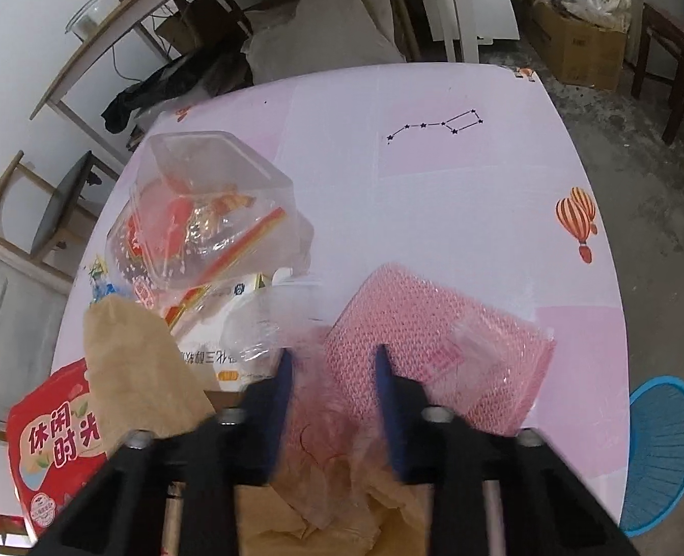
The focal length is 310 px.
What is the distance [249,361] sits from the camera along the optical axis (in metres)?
0.160

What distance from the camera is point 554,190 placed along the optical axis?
173mm

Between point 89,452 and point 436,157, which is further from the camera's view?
point 436,157

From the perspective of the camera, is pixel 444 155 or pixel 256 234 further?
pixel 444 155

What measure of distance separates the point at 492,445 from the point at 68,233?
1.197 meters

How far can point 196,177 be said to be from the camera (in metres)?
0.183

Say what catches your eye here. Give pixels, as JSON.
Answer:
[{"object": "blue basket", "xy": [661, 449]}, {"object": "red snack bag", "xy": [55, 444]}, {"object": "clear plastic box", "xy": [203, 184]}]

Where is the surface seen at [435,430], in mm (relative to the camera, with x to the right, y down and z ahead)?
(25, 40, 74)

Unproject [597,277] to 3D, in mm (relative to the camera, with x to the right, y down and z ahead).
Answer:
(156, -1, 144)

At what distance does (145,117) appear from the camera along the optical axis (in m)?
0.762

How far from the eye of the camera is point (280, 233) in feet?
0.607

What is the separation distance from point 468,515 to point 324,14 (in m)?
1.145

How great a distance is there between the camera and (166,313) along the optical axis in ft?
0.556

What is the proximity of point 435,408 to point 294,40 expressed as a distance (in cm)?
106.1

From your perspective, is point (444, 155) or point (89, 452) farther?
point (444, 155)

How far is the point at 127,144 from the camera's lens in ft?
4.073

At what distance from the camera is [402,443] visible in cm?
7.3

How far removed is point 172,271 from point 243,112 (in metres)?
0.268
